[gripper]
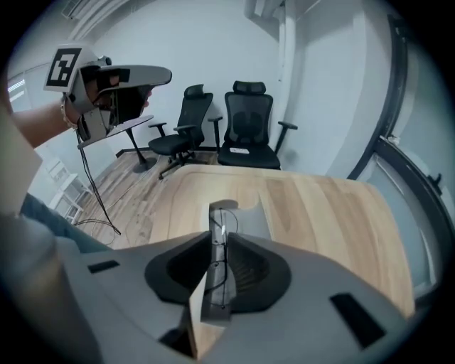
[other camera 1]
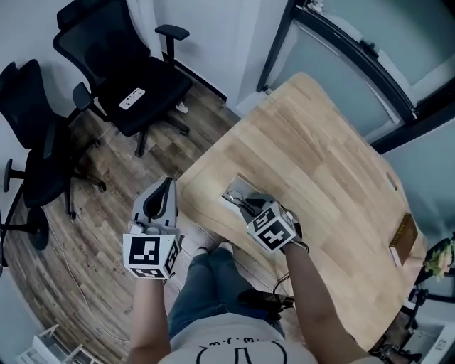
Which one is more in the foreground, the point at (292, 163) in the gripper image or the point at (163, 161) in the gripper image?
Of the point at (292, 163) in the gripper image and the point at (163, 161) in the gripper image, the lower depth value goes to the point at (292, 163) in the gripper image.
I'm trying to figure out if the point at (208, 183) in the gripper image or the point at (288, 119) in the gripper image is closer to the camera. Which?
Of the point at (288, 119) in the gripper image and the point at (208, 183) in the gripper image, the one nearer the lens is the point at (208, 183) in the gripper image.
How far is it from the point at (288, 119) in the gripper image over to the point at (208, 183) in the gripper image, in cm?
The Euclidean distance from the point at (288, 119) in the gripper image to the point at (208, 183) in the gripper image measures 134.3 centimeters.
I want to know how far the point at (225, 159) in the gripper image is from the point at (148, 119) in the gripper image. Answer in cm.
The distance of the point at (225, 159) in the gripper image from the point at (148, 119) in the gripper image is about 109.9 centimeters.
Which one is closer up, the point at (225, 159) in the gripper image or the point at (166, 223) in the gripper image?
In the depth comparison of the point at (225, 159) in the gripper image and the point at (166, 223) in the gripper image, the closer one is the point at (166, 223) in the gripper image.
